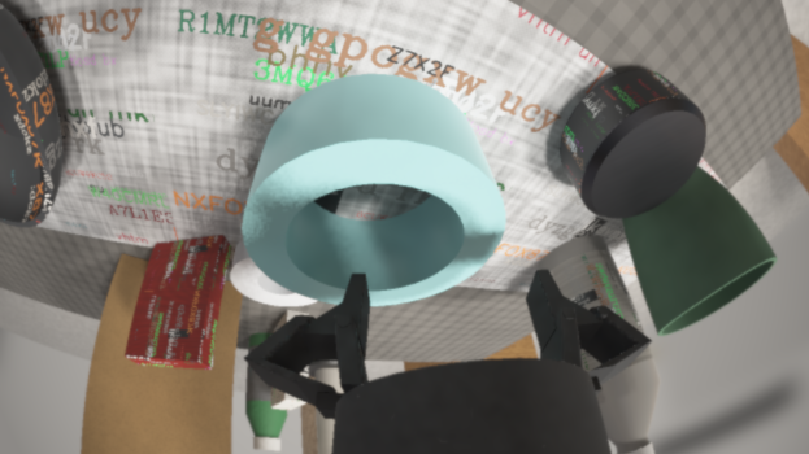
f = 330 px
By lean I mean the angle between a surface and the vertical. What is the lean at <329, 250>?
approximately 0 degrees
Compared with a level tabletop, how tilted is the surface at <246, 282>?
approximately 0 degrees
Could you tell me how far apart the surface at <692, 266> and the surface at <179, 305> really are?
approximately 30 cm
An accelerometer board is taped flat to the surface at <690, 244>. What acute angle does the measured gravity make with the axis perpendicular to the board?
approximately 86 degrees
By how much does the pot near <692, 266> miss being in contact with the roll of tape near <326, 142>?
approximately 12 cm
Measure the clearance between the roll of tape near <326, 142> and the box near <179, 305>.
approximately 5 cm
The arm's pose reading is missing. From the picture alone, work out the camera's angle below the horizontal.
approximately 38 degrees
